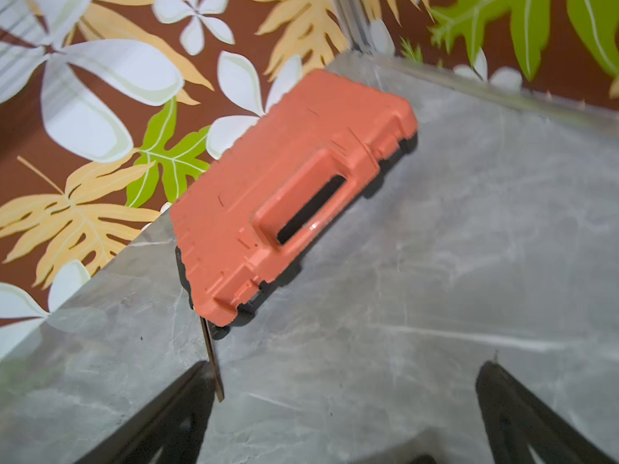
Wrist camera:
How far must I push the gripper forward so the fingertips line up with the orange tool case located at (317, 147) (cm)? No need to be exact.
21 cm
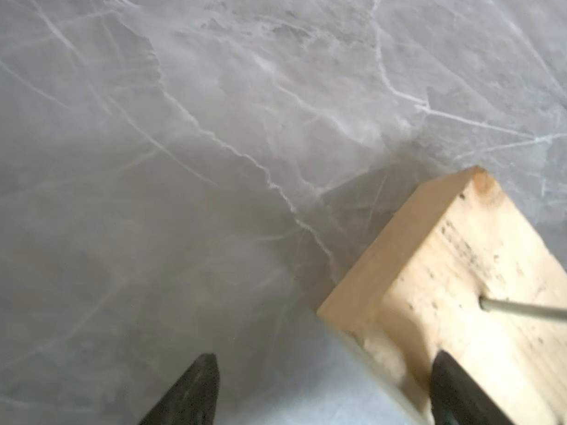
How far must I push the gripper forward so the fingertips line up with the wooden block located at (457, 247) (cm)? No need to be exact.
3 cm
